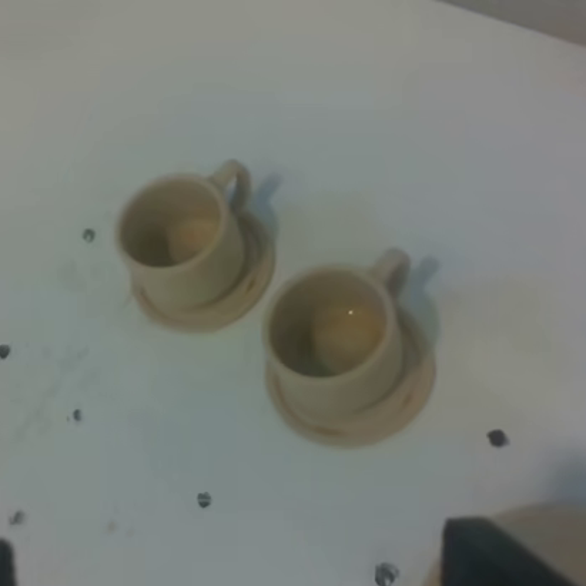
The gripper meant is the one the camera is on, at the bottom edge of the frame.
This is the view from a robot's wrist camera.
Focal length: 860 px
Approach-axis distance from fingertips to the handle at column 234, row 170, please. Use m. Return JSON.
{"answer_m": 0.314}
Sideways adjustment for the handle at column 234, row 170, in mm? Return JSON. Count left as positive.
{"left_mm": -18}
